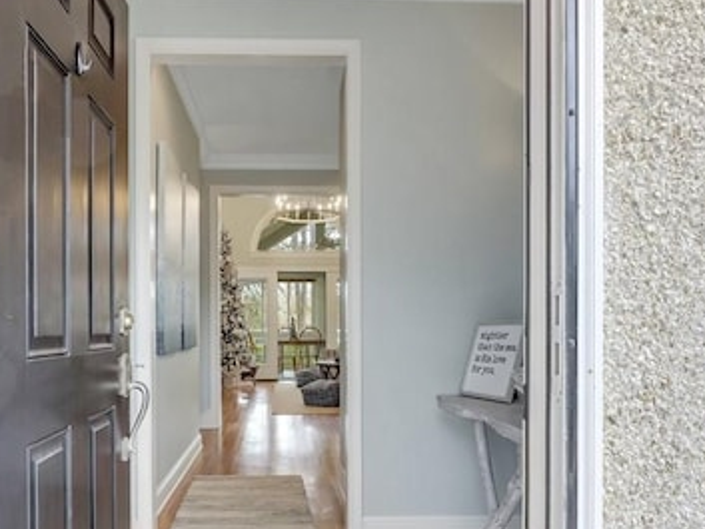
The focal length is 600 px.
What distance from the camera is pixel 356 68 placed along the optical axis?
2.93m

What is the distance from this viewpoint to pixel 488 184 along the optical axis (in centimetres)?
297

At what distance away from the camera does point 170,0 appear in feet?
9.25

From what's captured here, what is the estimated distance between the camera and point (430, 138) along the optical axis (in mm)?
2951

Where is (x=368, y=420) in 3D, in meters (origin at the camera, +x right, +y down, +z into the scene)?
(0.07, 0.74, 2.77)

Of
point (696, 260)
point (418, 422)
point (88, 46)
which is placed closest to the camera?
point (696, 260)

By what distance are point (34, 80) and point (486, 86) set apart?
2.30 meters

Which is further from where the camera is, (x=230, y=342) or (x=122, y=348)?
(x=230, y=342)

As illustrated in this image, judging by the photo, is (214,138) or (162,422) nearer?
(162,422)

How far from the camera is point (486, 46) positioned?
3.03 metres

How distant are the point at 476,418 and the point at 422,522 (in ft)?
2.63

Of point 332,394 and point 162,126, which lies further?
point 332,394

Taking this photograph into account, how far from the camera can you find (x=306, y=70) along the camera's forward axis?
3.93 metres

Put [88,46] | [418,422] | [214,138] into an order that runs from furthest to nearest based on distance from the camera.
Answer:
[214,138] > [418,422] > [88,46]

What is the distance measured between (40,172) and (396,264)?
1.92 meters

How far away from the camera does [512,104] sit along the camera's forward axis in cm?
302

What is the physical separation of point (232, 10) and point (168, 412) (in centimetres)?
222

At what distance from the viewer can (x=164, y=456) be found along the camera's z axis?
3238mm

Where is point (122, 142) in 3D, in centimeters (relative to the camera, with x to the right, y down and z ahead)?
(-67, -35, 170)

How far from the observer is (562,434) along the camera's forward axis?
0.88 m

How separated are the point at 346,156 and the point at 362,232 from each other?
0.46 m

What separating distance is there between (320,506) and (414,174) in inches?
75.9

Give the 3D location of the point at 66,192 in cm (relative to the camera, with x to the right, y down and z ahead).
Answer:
(-63, -16, 127)
